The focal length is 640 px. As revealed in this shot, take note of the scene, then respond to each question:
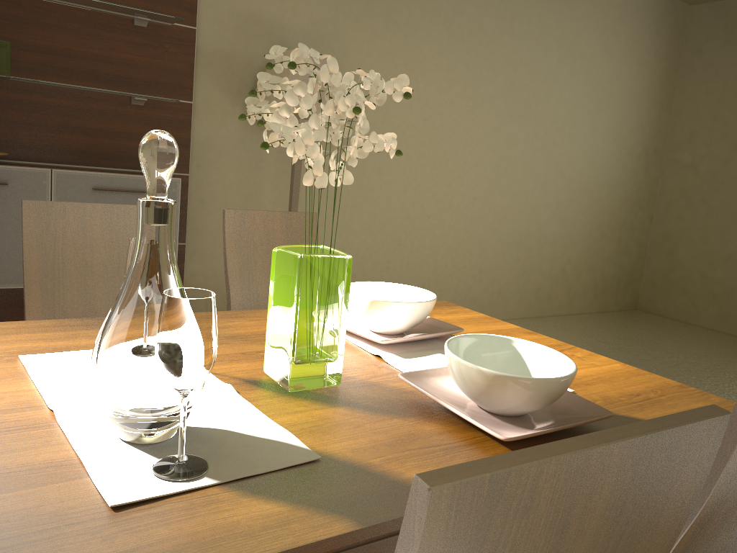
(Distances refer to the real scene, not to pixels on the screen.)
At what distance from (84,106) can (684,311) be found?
18.1 feet

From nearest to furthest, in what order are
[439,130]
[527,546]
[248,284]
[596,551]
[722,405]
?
[527,546], [596,551], [722,405], [248,284], [439,130]

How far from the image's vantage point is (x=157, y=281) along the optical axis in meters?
0.85

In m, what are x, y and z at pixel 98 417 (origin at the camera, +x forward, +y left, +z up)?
(0.95, 0.40, -0.21)

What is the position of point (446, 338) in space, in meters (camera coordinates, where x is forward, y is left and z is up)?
(1.61, -0.20, -0.16)

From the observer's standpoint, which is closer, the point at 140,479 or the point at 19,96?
the point at 140,479

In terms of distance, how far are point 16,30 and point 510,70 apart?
341cm

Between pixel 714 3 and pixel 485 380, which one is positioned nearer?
pixel 485 380

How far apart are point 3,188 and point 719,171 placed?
5.78 metres

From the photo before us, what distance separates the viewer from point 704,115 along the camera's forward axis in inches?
236

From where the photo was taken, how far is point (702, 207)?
603 cm

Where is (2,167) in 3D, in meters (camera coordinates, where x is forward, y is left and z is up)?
(2.88, 1.65, 0.49)

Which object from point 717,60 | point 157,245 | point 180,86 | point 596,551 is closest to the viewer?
point 596,551

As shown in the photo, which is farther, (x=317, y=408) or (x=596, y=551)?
(x=317, y=408)

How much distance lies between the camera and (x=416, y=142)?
4611mm

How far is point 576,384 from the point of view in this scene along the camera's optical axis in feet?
4.44

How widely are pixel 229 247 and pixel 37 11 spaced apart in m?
1.98

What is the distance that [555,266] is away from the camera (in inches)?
226

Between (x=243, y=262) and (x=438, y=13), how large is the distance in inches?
123

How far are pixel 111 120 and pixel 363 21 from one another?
1756 mm

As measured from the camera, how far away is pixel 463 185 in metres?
4.94

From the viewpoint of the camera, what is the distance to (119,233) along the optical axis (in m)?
1.88

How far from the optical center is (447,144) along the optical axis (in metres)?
4.77
